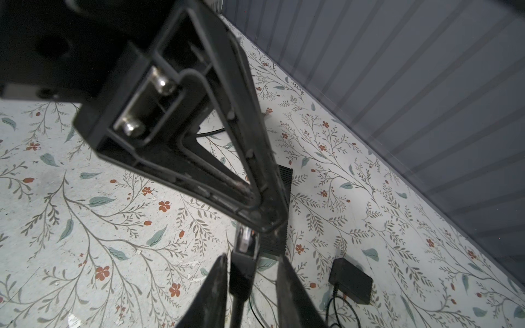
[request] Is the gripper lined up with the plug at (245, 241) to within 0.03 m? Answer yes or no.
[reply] yes
